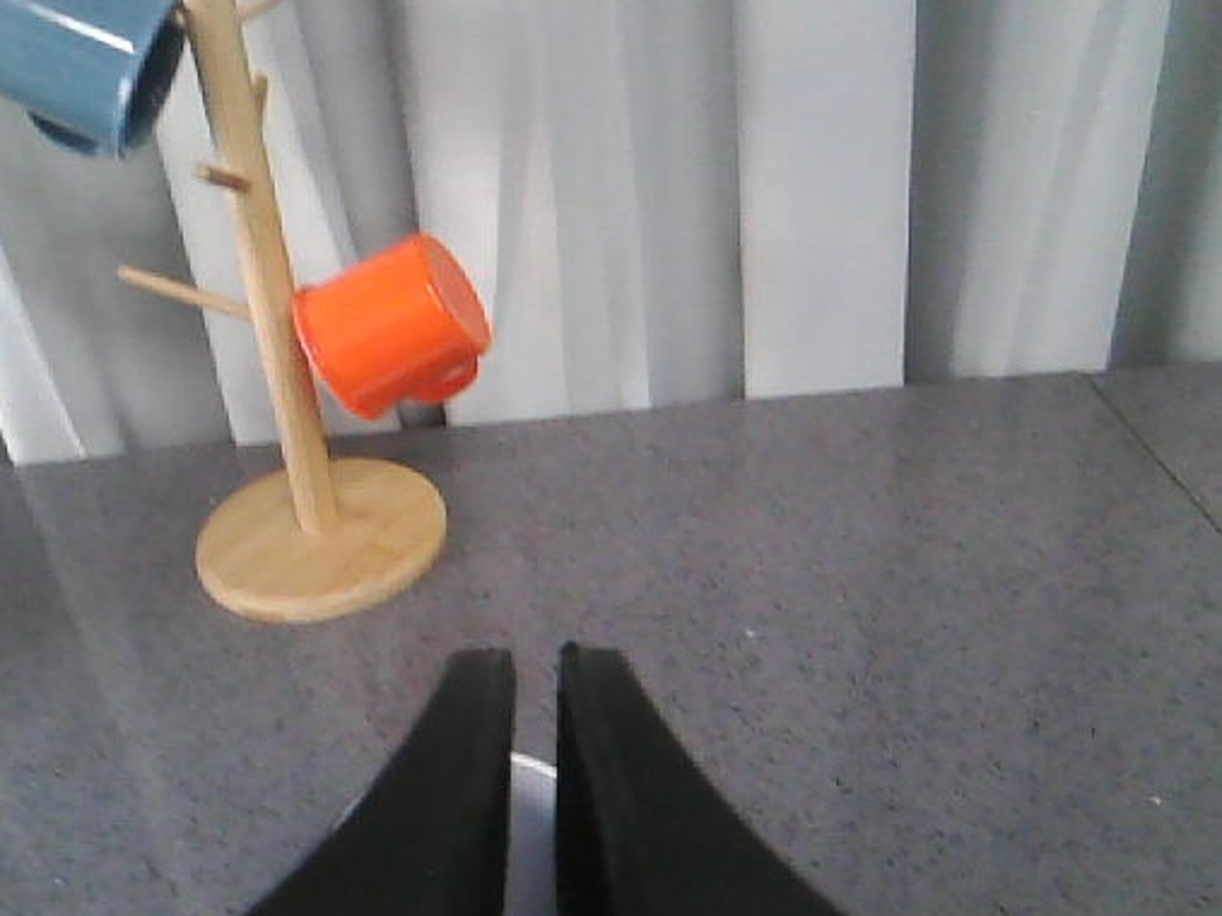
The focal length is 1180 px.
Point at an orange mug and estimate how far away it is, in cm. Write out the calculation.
Location: (396, 331)
Opposite edges: (320, 371), (476, 295)
Size in the image = √((476 - 320)² + (371 - 295)²) = 174 px
Real size ≈ 8.5 cm
Distance = focal length × real size / size in the image = 1180 × 8.5 / 174 = 57.6 cm
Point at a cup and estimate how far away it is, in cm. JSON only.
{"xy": [73, 42], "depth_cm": 47.7}
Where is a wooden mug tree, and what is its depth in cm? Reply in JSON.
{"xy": [326, 536], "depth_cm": 62.1}
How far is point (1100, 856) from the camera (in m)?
0.434
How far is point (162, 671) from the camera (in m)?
0.560
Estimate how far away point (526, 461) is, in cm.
68.3
